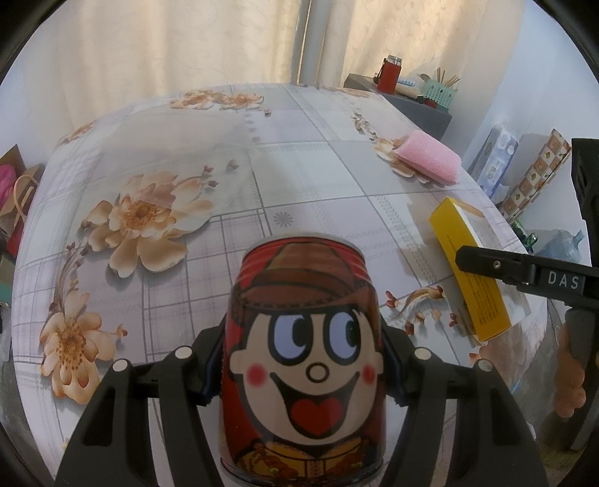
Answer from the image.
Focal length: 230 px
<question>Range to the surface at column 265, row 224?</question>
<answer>0.167 m.</answer>
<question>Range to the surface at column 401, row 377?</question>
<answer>0.067 m.</answer>
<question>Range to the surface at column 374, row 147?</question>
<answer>0.265 m.</answer>
